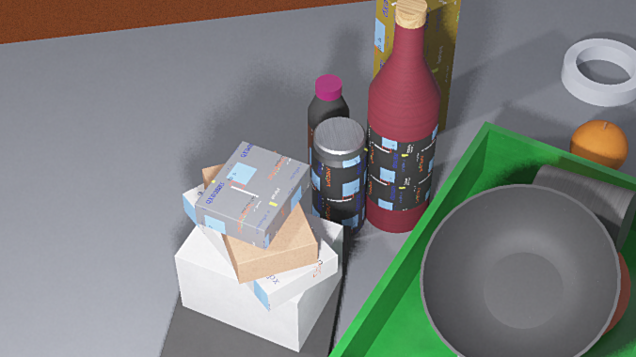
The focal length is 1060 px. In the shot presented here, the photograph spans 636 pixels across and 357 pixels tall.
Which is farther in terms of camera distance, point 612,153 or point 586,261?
point 612,153

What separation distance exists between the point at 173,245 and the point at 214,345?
17.5cm

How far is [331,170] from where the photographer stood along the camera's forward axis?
112.1 centimetres

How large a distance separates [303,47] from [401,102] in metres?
0.39

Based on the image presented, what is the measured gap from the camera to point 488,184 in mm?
1264

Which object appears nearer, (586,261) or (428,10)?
(586,261)

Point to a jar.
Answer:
[340, 172]

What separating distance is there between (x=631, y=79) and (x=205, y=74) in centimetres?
55.3

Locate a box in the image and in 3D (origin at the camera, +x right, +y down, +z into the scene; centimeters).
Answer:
[253,194], at (-6.0, 1.5, 97.7)

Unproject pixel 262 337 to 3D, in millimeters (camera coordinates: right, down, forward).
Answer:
(-56, 162, 1075)

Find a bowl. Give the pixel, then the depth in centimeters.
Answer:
[520,279], 107.7 centimeters

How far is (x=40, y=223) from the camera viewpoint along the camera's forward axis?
1.23 meters

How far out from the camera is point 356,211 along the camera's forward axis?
3.870 ft

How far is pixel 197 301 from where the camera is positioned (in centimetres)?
108.2

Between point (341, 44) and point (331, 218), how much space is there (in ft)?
1.14

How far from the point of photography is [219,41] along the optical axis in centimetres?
144.6

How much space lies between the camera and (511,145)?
4.017 feet

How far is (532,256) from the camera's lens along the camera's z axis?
1082 mm

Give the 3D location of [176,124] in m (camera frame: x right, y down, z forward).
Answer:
(-0.179, -0.069, 1.338)
